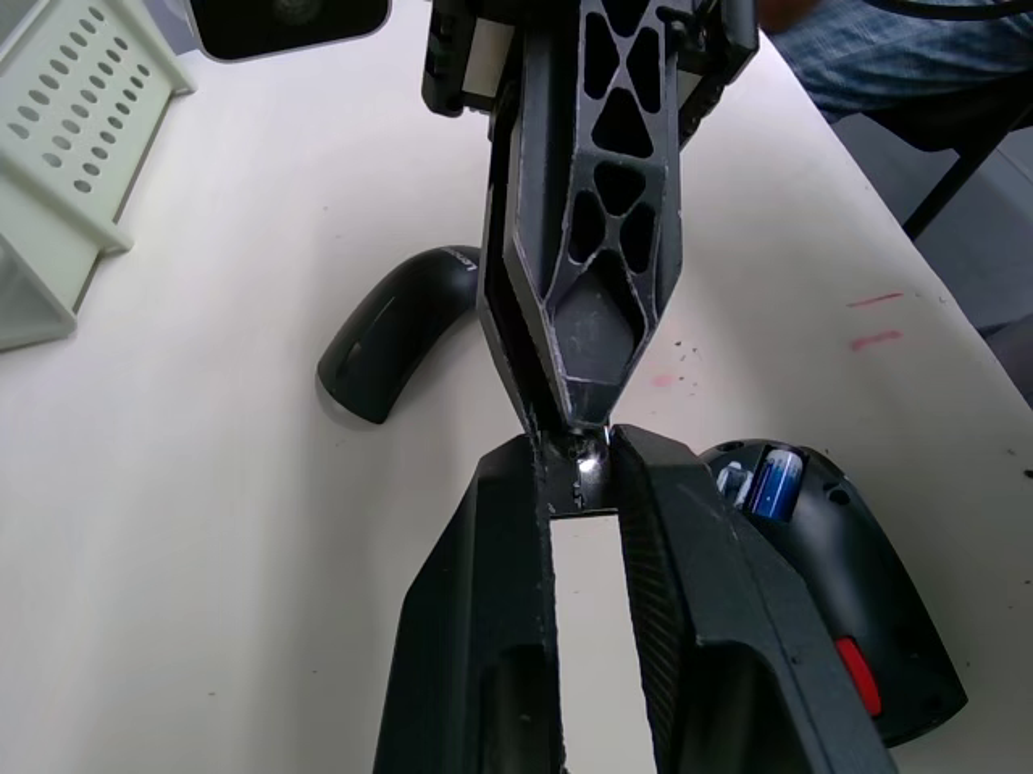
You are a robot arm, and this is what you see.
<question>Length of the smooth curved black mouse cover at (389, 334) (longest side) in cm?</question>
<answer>9.4</answer>
